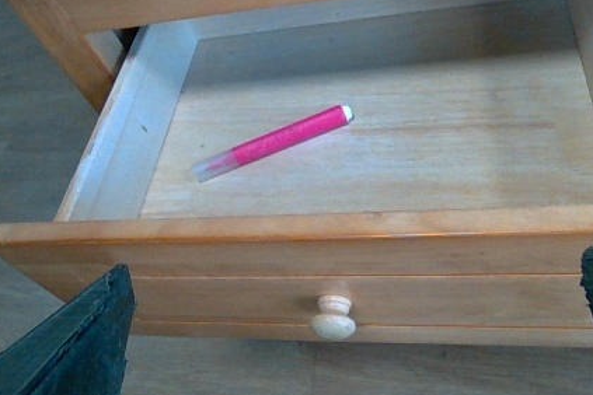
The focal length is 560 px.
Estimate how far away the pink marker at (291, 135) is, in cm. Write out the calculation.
True size ≈ 13.2 cm
Edge pixels: (195, 175), (351, 111)
Size in pixels = √((351 − 195)² + (175 − 111)²) = 169 px
Depth = focal length × true size / size in pixels = 560 × 13.2 / 169 = 43.7 cm
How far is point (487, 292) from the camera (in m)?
0.283
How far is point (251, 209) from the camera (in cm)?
41.2
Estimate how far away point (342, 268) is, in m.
0.280
